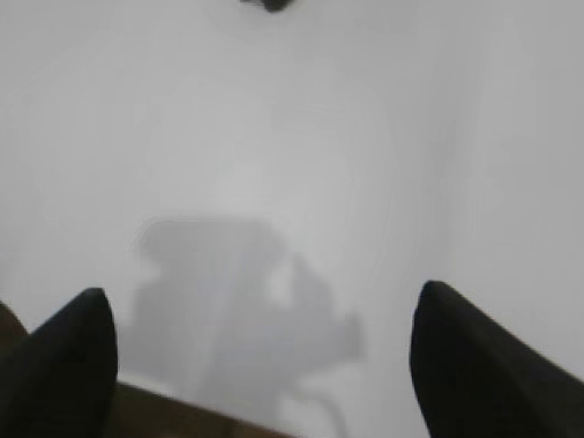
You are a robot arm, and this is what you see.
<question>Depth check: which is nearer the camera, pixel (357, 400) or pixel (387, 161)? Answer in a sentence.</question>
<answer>Pixel (357, 400) is nearer the lens.</answer>
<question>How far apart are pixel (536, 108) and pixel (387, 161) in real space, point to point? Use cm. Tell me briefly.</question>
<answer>Close to 12.6 centimetres.</answer>
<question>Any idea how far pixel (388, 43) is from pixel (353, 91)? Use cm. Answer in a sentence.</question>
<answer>I get 5.4 centimetres.</answer>
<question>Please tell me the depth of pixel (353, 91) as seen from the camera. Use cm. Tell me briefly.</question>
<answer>Approximately 41.7 centimetres.</answer>
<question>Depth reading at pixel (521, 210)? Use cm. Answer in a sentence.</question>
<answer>Its depth is about 39.7 centimetres.</answer>
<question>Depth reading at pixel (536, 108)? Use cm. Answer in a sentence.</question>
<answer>I'd estimate 43.0 centimetres.</answer>
